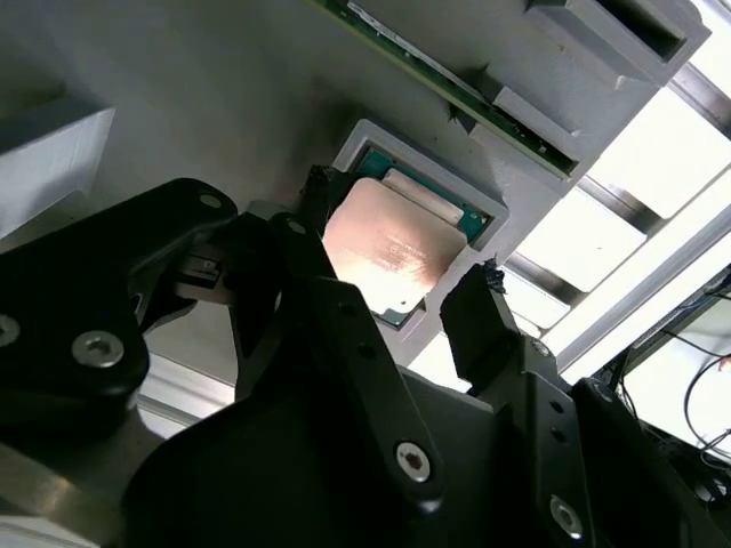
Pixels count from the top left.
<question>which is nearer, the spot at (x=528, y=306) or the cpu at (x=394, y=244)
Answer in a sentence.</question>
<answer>Of the spot at (x=528, y=306) and the cpu at (x=394, y=244), the one in front from the camera's view is the cpu at (x=394, y=244).</answer>
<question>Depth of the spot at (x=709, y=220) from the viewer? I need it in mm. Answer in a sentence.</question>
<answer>The distance from the camera to the spot at (x=709, y=220) is 168mm.</answer>
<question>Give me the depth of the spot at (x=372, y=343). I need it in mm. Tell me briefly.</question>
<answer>The spot at (x=372, y=343) sits 82mm from the camera.</answer>
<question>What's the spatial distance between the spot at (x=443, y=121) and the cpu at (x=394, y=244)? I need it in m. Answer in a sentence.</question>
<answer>Between the spot at (x=443, y=121) and the cpu at (x=394, y=244), the distance is 0.042m.</answer>
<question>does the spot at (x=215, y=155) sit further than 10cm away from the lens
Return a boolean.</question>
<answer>True</answer>
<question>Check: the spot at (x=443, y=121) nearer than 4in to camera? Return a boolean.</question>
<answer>False</answer>
